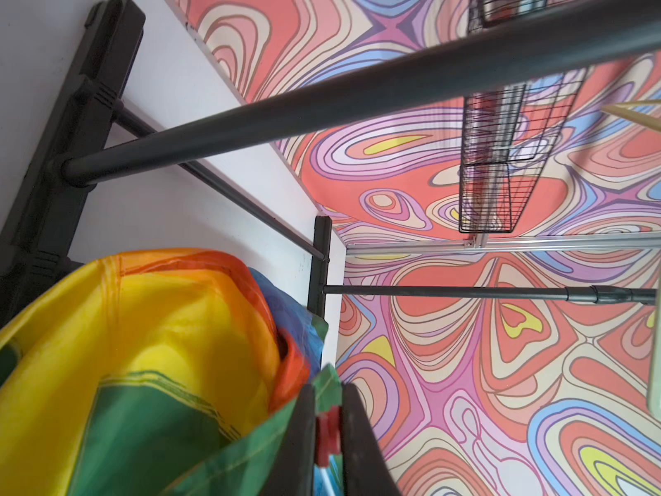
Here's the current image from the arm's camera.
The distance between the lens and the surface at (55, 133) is 237 mm.
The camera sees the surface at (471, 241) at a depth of 924 mm.
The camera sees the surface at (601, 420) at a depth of 669 mm.
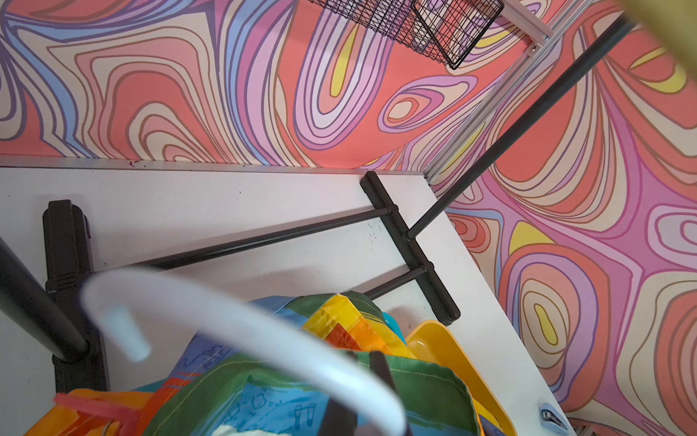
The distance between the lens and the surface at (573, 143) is 610 mm.
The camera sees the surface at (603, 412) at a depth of 592 mm.
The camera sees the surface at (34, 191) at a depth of 409 mm.
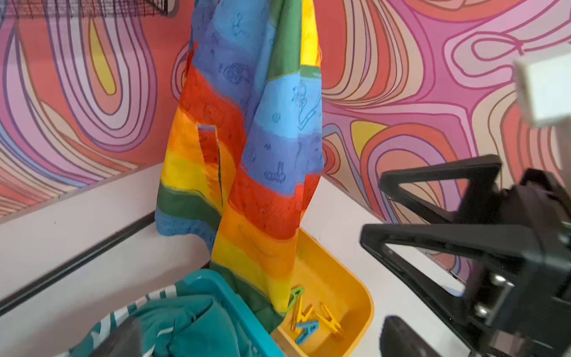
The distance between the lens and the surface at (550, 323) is 149 mm.
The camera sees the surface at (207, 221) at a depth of 474 mm.
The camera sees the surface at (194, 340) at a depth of 308 mm.
